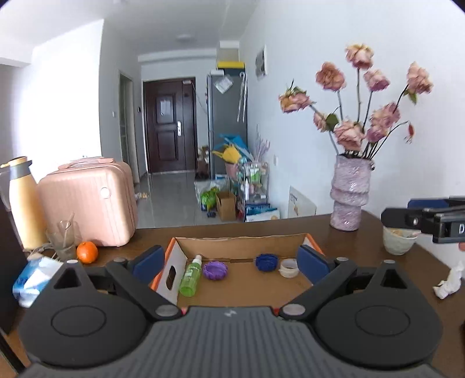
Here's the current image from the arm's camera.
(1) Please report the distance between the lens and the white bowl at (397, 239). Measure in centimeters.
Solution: around 44.9 centimeters
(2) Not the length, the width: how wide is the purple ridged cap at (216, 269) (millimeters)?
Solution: around 58 millimeters
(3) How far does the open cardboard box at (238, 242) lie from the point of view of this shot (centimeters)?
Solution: around 50.8 centimeters
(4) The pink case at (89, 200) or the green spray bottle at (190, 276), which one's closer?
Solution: the green spray bottle
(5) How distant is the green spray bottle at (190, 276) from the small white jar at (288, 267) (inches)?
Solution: around 8.4 inches
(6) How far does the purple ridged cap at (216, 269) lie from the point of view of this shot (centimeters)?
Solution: around 46.0 centimeters
